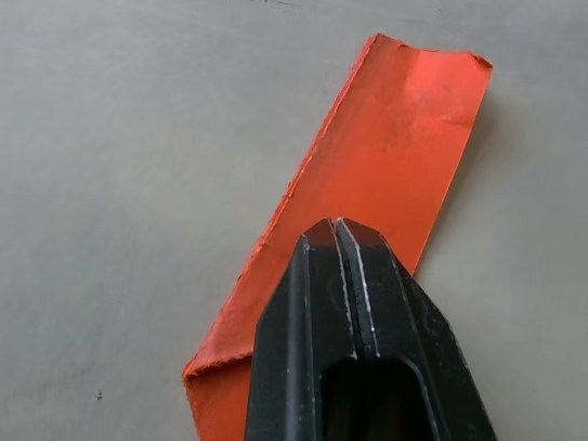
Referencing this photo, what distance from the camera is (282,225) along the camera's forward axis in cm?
10.5

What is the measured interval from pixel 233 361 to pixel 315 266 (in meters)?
0.030

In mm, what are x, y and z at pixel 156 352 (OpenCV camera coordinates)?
(-29, 28, 92)

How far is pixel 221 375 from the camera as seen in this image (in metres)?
0.087

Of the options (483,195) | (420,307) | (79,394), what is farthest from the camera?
(483,195)

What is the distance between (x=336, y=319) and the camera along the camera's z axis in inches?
2.48

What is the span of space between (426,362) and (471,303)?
0.047 metres

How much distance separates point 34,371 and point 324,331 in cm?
6.7

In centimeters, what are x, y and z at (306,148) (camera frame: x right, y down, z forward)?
(0.4, -1.9, 11.5)

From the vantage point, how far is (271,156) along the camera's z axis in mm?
114

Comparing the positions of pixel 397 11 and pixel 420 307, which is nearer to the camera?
pixel 420 307

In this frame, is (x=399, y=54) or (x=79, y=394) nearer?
(x=79, y=394)

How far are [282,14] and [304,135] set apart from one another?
0.048 m

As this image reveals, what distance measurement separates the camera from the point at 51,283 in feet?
0.322

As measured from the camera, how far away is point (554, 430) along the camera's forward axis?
88 millimetres

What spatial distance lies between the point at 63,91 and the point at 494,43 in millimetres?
134

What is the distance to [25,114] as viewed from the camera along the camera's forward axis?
118mm

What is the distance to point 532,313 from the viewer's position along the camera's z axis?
0.099m

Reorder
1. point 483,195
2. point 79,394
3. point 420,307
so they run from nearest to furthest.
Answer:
point 420,307 < point 79,394 < point 483,195

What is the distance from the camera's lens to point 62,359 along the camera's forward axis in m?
0.091

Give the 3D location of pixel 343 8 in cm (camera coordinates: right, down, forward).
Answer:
(1.7, -7.0, 13.8)

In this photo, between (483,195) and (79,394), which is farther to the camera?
(483,195)
